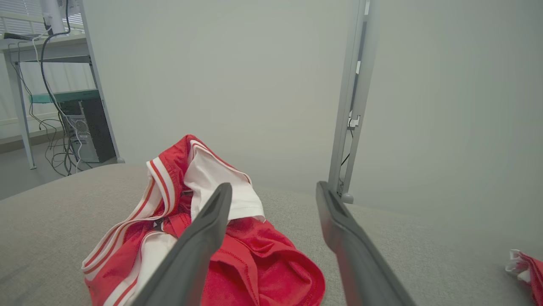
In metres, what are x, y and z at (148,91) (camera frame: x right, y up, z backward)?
(-0.478, 0.308, -0.801)

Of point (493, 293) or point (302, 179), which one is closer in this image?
point (493, 293)

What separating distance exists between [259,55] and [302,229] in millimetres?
541

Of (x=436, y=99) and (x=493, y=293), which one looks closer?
(x=493, y=293)

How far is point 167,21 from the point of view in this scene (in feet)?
2.207

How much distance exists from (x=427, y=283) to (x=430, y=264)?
40 mm

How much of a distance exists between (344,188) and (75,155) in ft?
5.825

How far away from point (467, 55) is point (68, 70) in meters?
2.892

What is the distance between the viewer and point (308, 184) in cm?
73.1

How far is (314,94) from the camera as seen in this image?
0.619 metres

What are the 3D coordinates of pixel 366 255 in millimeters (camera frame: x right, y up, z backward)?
(30, -27, -66)

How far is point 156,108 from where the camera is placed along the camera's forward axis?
2.685 feet

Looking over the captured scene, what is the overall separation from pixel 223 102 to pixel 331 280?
2.119 feet

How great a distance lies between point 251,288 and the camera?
0.180 m

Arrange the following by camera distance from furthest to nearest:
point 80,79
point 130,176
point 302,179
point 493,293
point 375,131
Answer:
1. point 80,79
2. point 302,179
3. point 375,131
4. point 130,176
5. point 493,293

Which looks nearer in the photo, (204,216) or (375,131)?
(204,216)

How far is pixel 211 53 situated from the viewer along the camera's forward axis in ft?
2.197

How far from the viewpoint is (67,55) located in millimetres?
942

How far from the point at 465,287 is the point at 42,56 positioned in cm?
156.9

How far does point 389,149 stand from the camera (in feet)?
2.006

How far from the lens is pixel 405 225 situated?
14.01 inches

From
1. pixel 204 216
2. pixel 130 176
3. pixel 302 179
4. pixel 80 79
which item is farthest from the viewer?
pixel 80 79

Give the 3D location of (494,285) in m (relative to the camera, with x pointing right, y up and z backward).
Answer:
(0.273, -0.140, -0.239)
